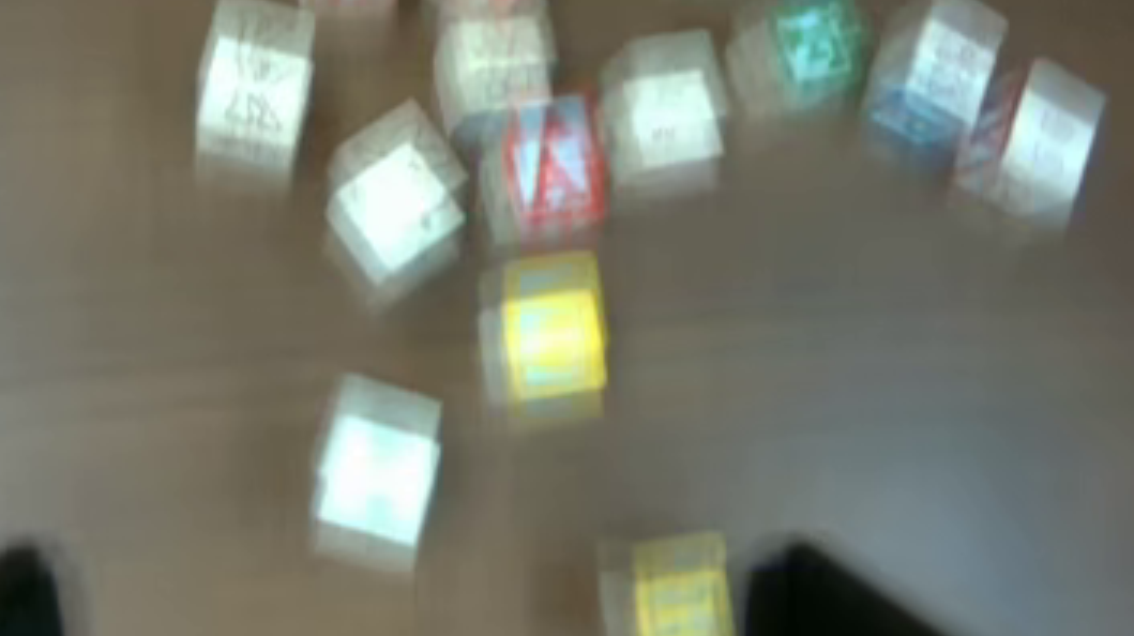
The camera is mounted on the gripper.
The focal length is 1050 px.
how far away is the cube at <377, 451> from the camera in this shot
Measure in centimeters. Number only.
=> 29.6
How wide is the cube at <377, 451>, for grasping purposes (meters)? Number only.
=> 0.034
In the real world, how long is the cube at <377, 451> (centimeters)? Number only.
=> 5.3
